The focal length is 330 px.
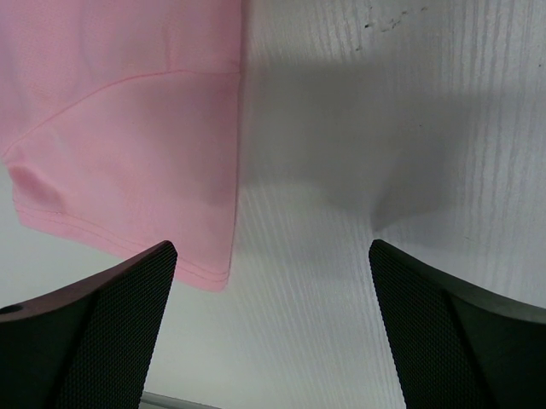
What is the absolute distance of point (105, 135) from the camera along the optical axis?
6.82 inches

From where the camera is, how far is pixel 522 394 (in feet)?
0.204

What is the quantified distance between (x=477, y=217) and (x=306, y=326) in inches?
4.43

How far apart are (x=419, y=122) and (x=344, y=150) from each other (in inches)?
1.20

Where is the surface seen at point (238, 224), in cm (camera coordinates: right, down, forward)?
(-1.9, 0.8, 17.6)

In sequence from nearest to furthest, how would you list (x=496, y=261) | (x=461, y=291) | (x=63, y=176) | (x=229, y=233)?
(x=461, y=291) < (x=496, y=261) < (x=229, y=233) < (x=63, y=176)

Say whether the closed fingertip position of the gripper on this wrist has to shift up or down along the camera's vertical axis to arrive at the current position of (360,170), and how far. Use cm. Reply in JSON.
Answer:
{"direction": "up", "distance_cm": 3.4}

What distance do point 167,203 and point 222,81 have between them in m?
0.076

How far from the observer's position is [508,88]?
0.111 m

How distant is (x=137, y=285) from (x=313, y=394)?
0.176 metres

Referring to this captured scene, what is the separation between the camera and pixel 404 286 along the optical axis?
111 millimetres

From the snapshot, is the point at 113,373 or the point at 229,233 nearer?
the point at 113,373

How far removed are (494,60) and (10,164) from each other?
26.3cm

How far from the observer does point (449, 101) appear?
0.388ft

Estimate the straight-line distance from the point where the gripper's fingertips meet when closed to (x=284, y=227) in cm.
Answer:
2.2

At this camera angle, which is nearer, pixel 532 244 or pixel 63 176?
pixel 532 244

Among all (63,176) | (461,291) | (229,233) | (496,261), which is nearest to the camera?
(461,291)

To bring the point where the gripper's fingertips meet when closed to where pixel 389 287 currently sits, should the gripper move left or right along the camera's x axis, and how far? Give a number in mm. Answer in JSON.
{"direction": "right", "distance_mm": 45}

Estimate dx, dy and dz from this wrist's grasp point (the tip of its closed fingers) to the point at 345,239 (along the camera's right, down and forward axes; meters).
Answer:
(0.036, -0.003, 0.011)

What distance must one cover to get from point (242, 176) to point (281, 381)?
159 mm

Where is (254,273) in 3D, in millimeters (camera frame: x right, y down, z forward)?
(-11, 37, 191)

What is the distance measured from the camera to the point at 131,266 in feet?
0.363

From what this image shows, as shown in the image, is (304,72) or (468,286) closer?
(468,286)

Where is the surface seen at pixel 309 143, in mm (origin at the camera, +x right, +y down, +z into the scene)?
(15, -28, 143)

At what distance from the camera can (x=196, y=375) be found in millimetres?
270

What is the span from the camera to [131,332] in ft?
0.346

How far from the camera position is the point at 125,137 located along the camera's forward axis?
170 mm
